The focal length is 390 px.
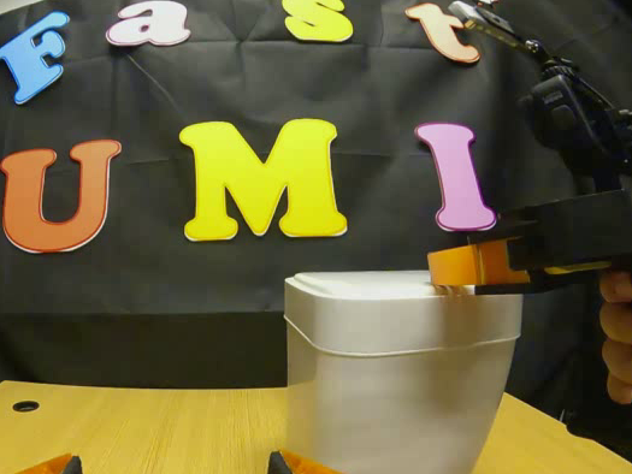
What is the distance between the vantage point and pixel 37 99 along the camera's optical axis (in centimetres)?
78.0

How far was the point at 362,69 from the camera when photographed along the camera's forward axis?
103.0 centimetres

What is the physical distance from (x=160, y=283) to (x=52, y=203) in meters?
0.359

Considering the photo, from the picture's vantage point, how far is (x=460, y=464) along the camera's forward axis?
0.297 metres

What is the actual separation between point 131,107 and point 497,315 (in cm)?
95.6

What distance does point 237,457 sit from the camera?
1.491ft

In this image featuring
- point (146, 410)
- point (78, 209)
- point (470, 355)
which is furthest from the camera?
point (78, 209)

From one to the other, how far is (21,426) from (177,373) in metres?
0.364

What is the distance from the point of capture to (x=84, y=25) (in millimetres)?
851

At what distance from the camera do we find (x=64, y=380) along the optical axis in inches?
26.57

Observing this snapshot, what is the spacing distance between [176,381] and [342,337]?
0.613m

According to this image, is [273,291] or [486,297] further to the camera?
[273,291]

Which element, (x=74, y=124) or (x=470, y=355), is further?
(x=74, y=124)

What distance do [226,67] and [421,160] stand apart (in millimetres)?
572

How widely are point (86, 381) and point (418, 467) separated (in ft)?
2.455

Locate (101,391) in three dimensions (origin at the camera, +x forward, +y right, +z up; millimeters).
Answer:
(630, -422, -356)

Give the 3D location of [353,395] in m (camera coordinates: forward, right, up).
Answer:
(0.276, 0.036, -0.134)

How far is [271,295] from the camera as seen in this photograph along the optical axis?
81.3 cm

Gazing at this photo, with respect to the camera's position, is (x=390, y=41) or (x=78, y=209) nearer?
(x=78, y=209)

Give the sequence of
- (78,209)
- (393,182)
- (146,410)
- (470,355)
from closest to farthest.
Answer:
(470,355) < (146,410) < (78,209) < (393,182)

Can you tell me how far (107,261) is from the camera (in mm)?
758

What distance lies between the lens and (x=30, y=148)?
761mm

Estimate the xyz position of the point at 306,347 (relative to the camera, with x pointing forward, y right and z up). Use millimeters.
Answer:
(323, -5, -107)
